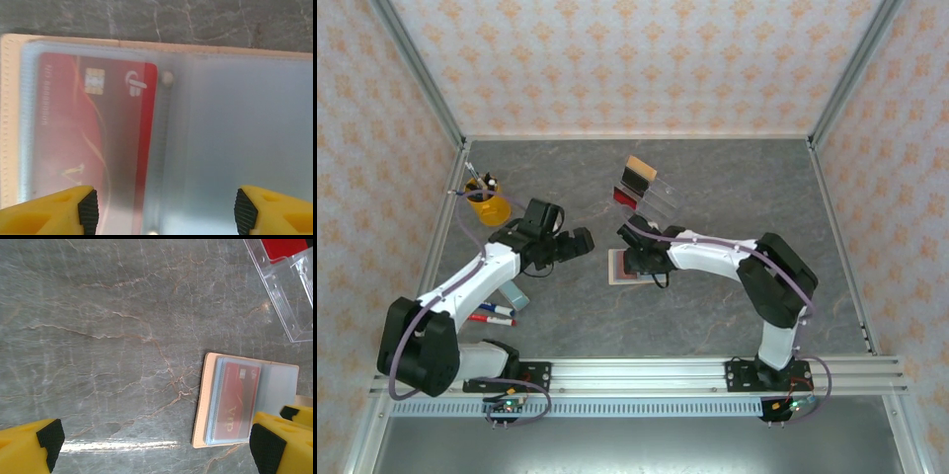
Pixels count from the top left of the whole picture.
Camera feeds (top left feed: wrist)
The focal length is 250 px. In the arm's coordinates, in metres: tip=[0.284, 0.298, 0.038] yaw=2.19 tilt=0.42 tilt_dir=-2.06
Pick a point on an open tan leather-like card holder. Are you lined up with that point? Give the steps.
Open tan leather-like card holder: at (10, 111)
Where the gripper would land: (172, 183)
Gap right in the image: about -0.082 m
Gap up in the image: about 0.029 m
Image right, in the arm's axes = (cos(yaw), sin(yaw)) = (cos(2.19), sin(2.19)) = (-0.580, 0.814)
Image up, in the arm's axes = (-sin(yaw), cos(yaw)) = (-0.814, -0.580)
Move = gap right * image right + gap up * image up = -0.082 * (-0.580, 0.814) + 0.029 * (-0.814, -0.580) = (0.024, -0.084) m
Target = tip + move = (0.284, 0.298) + (0.024, -0.084) = (0.308, 0.214) m
Length of the move = sqrt(0.024^2 + (-0.084)^2) = 0.087 m
Lined up (within 0.02 m)? 0.087 >= 0.02, so no
